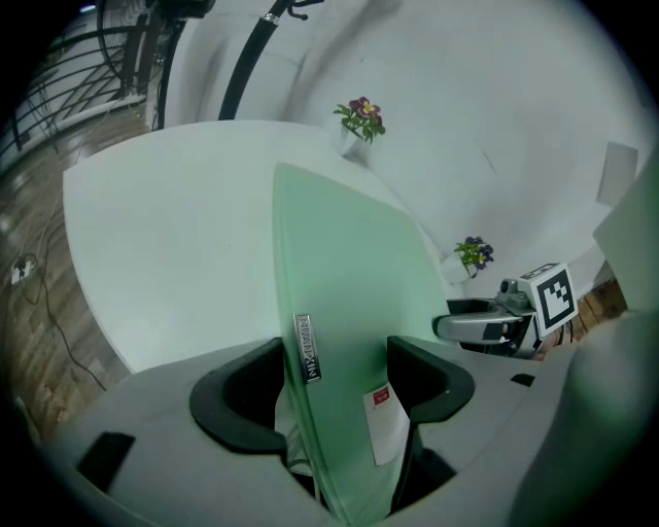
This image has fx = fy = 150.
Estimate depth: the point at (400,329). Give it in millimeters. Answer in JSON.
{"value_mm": 110}
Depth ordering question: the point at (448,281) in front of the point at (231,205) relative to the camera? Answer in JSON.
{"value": false}
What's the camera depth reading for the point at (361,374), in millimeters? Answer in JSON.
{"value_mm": 84}
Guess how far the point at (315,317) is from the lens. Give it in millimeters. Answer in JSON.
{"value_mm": 84}
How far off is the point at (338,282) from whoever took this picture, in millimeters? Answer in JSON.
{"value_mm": 101}
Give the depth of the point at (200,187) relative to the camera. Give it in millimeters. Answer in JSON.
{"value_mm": 124}
